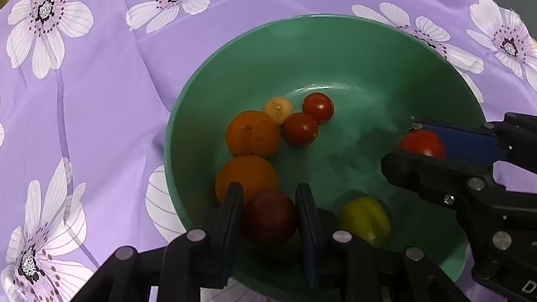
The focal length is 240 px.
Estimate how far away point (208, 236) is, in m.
0.08
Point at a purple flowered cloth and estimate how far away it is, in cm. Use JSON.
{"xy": [71, 81], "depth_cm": 30.9}
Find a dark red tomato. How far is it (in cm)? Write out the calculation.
Pixel: (315, 104)
Endpoints: (306, 96), (331, 117)
Size in the image = sqrt((331 - 306)^2 + (117 - 96)^2) = 33 px
Actual size ≈ 2.8 cm
Depth = focal length * actual size / size in the image = 240 * 2.8 / 33 = 20.4 cm
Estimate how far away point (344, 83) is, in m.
0.22
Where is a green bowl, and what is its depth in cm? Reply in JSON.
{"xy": [381, 77], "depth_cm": 20.4}
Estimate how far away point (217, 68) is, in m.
0.18
